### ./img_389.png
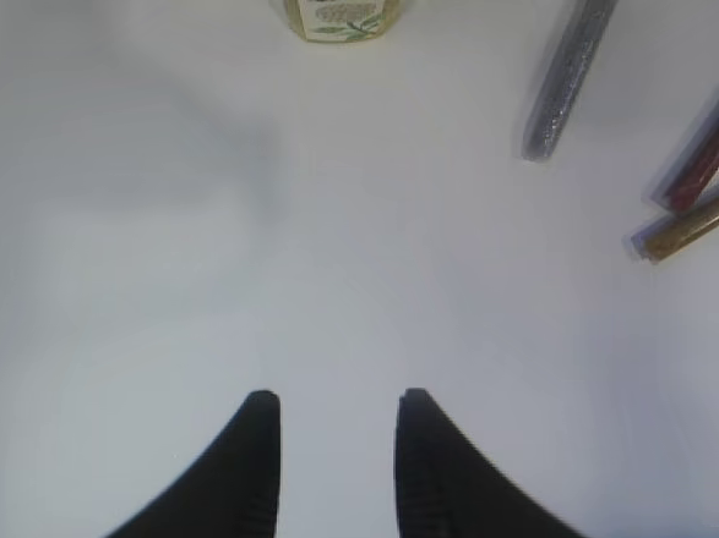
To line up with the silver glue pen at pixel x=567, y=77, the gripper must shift right.
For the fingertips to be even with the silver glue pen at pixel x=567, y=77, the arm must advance 0.242 m.
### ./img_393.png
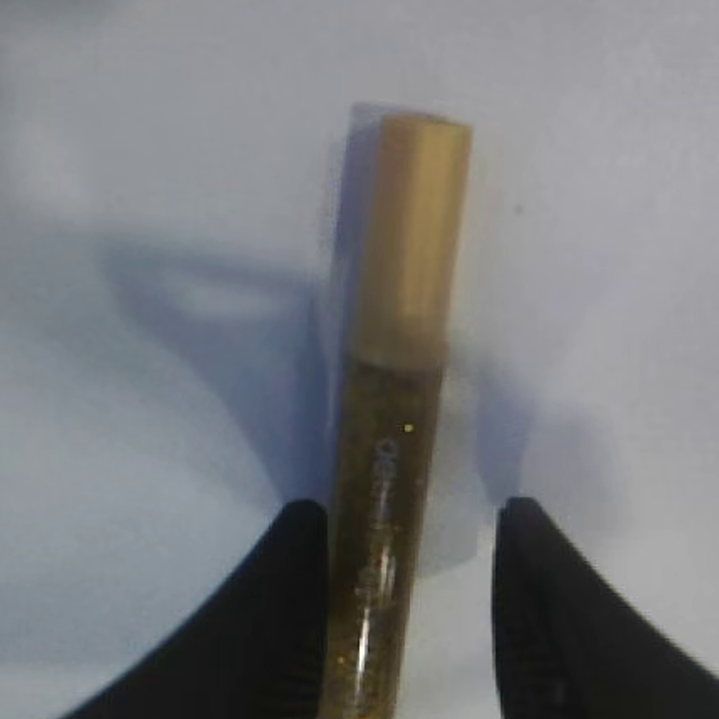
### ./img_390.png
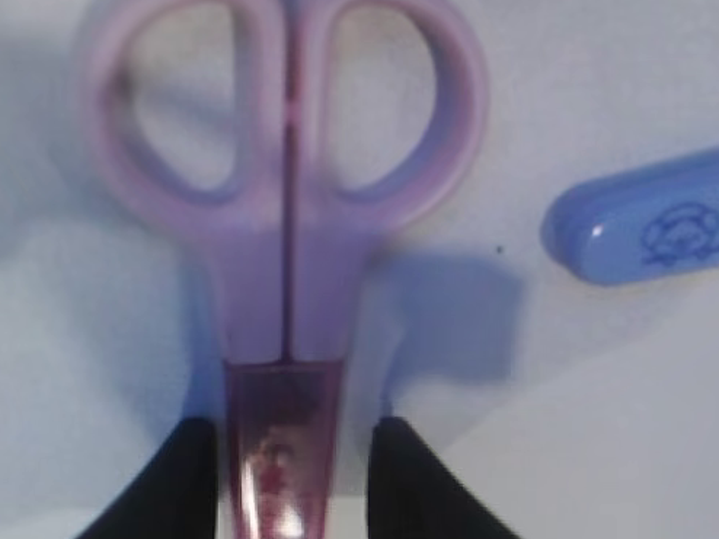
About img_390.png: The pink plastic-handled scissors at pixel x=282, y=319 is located 0.033 m from the end effector's fingertips.
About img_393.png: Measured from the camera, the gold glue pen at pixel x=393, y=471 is 0.115 m away.
